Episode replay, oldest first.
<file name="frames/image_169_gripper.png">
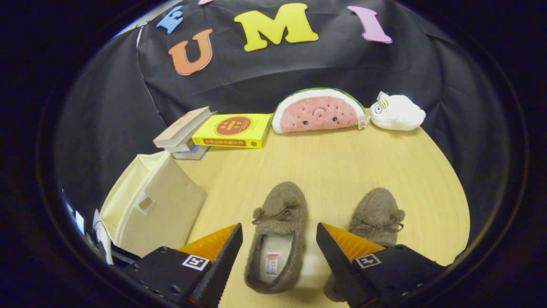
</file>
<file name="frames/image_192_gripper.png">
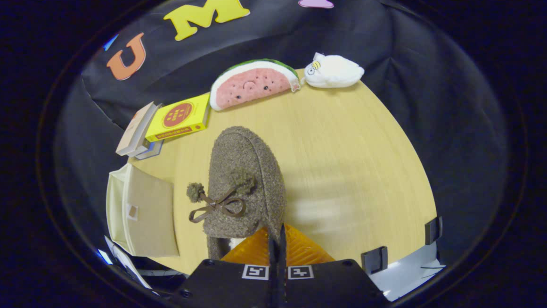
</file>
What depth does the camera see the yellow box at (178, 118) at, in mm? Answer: 455 millimetres.
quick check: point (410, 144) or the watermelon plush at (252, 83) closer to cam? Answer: Point (410, 144).
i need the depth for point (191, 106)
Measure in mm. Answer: 485 millimetres.
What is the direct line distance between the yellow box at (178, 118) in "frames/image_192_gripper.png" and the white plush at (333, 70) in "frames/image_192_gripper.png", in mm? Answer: 542 millimetres.
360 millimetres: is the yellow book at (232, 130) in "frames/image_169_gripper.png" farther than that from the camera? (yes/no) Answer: Yes.
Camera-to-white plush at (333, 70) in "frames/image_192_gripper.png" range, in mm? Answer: 362 millimetres.
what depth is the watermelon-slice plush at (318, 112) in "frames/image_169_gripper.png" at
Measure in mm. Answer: 423 millimetres.
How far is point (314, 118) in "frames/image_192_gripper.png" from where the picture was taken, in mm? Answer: 397 millimetres.
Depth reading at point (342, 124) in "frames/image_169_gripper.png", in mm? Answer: 434 millimetres.
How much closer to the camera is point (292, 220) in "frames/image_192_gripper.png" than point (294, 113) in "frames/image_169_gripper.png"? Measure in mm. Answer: 184 millimetres.
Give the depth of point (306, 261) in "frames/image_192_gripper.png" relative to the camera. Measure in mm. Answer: 70 millimetres.
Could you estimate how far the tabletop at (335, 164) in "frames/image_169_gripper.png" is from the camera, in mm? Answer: 353 millimetres.
